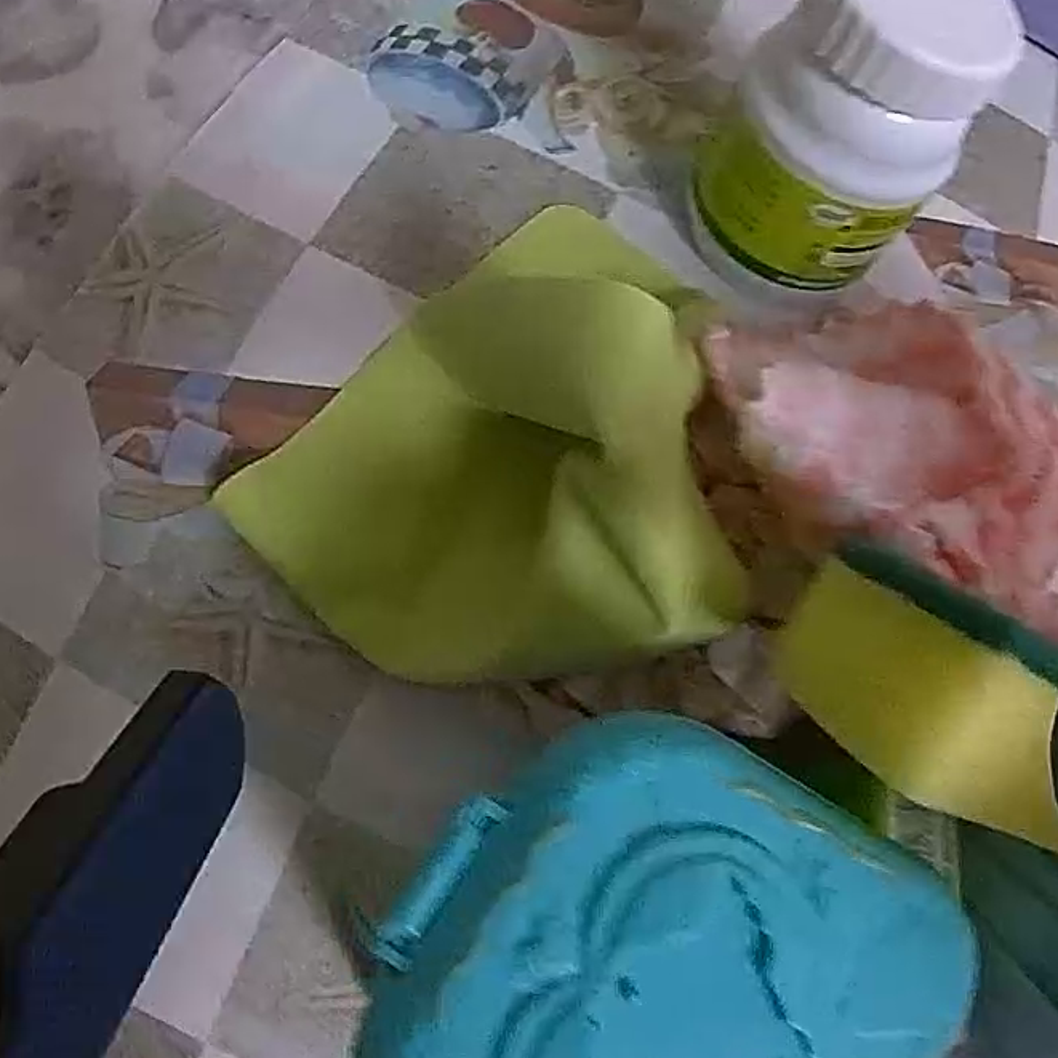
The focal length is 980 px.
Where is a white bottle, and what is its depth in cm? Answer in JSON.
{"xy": [863, 95], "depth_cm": 20.6}
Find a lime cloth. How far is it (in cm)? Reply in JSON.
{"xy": [488, 506], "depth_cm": 23.0}
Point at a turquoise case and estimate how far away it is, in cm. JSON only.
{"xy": [666, 1005], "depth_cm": 11.5}
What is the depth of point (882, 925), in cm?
12.8
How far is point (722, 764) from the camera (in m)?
0.135
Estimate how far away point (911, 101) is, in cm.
20.1
